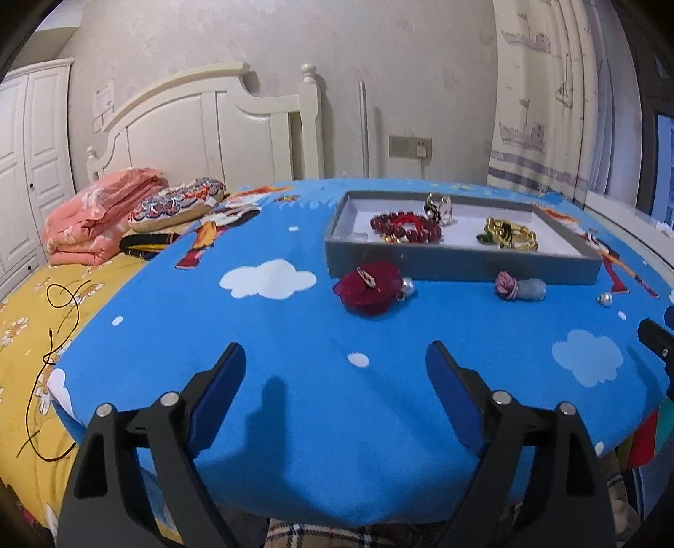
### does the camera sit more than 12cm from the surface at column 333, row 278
Yes

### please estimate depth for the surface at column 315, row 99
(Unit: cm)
Its depth is about 80.1cm.

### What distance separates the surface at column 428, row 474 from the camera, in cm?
Depth: 8.1cm.

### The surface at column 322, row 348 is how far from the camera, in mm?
I'd estimate 151mm.

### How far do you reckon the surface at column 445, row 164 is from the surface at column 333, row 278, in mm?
Around 969mm, point to point.

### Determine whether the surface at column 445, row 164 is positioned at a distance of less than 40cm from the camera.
No

